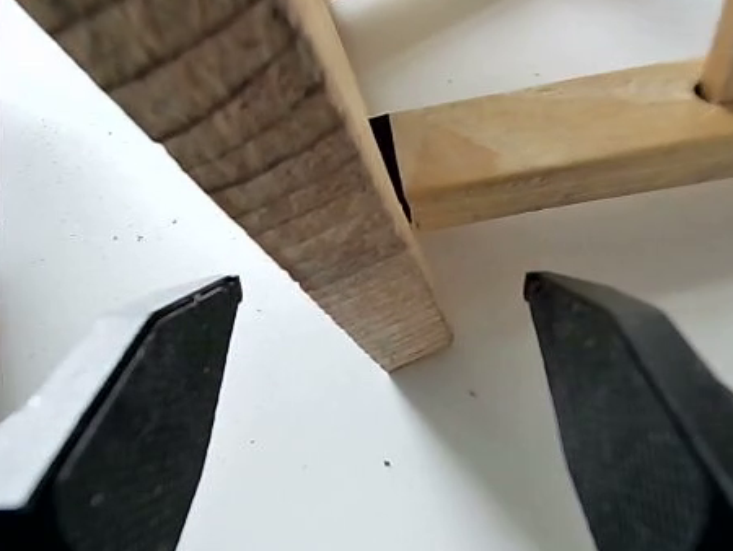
(1) Which is at less depth: the spot at (380, 535) or the spot at (574, 470)?
A) the spot at (380, 535)
B) the spot at (574, 470)
Solution: B) the spot at (574, 470)
(2) i need the depth for the spot at (587, 336)
A) 11 cm
B) 8 cm
Solution: B) 8 cm
(3) So how far away from us is the spot at (119, 369) in this picture?
A) 67 cm
B) 14 cm
C) 31 cm
D) 7 cm
Solution: D) 7 cm
(4) Range to the spot at (241, 75)?
A) 8 cm
B) 6 cm
C) 4 cm
Solution: B) 6 cm
(5) Depth of the spot at (538, 295) from the viewer?
A) 5 cm
B) 9 cm
C) 3 cm
D) 2 cm
Solution: B) 9 cm
(6) How far does the spot at (357, 217) lie from the point of view of this shot?
A) 8 cm
B) 4 cm
C) 15 cm
Solution: A) 8 cm
